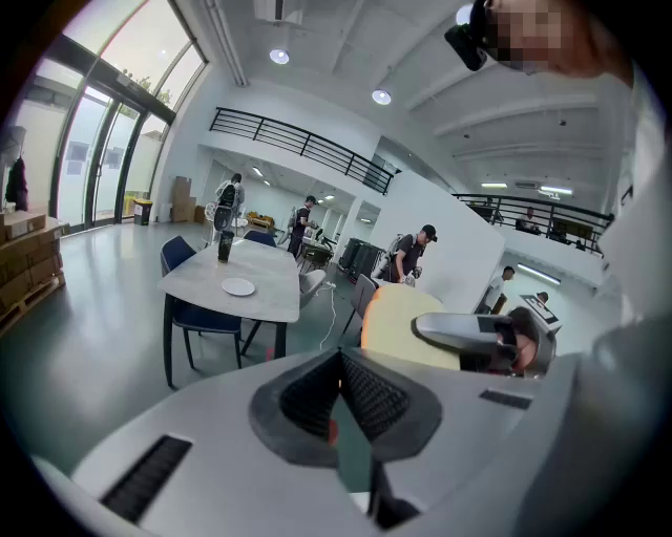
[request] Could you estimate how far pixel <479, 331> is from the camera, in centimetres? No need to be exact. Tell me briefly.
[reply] Pixel <479, 331> is at a depth of 12 centimetres.
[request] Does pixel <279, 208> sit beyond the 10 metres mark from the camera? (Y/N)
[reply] N
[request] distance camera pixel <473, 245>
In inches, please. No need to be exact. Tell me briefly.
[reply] From the lens, pixel <473, 245> is about 87 inches away.
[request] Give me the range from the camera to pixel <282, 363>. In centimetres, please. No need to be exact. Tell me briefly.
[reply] The estimated depth of pixel <282, 363> from the camera is 8 centimetres.
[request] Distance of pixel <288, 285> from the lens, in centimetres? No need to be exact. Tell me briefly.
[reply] Pixel <288, 285> lies at roughly 95 centimetres from the camera.
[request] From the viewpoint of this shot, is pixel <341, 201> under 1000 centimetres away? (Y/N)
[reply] Y
